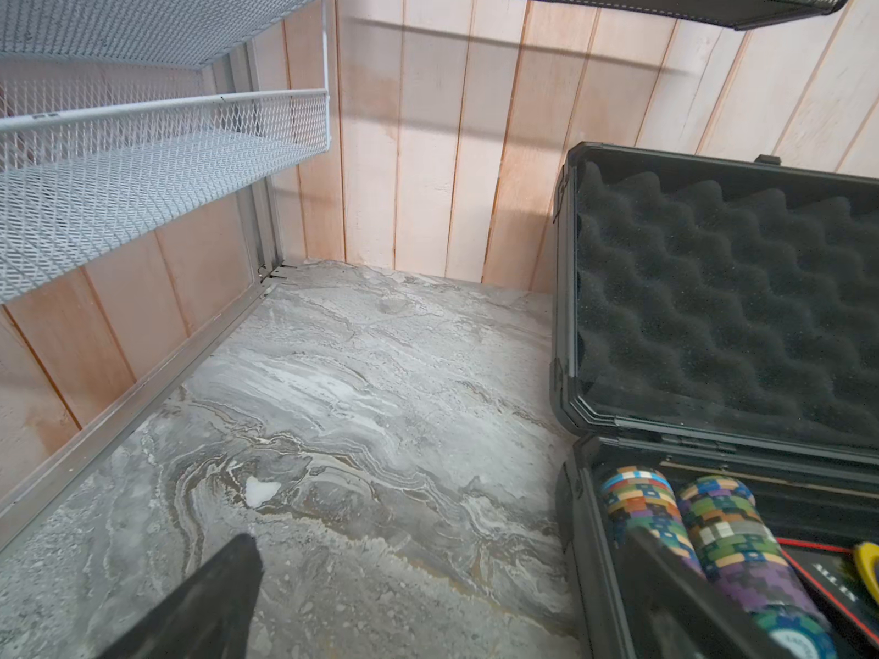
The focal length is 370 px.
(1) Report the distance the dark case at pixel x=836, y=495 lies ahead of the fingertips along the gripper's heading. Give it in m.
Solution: 0.085 meters
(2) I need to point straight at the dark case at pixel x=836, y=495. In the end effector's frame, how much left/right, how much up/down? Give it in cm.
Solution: Right by 22.3 centimeters; down by 8.0 centimeters
